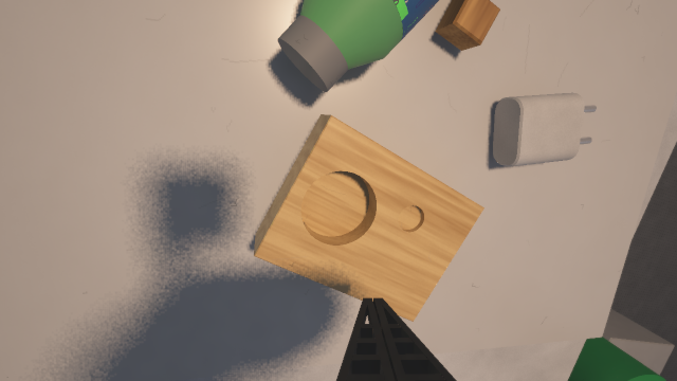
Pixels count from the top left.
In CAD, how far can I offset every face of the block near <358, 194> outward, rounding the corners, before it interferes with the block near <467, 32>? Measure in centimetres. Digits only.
7
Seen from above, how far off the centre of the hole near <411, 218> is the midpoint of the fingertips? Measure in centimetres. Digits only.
4
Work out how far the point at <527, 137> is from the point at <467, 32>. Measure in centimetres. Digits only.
7
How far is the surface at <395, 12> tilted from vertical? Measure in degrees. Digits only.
61
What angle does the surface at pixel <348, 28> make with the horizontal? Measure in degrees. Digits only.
29
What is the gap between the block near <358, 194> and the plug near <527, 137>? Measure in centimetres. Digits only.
3
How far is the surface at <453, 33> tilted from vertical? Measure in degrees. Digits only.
0
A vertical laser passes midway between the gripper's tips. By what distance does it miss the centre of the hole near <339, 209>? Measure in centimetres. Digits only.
3
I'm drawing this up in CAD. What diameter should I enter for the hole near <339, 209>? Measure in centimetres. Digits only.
4
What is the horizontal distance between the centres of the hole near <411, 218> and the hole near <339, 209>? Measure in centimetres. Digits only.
4
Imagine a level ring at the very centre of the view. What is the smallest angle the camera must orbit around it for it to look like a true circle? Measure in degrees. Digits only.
19
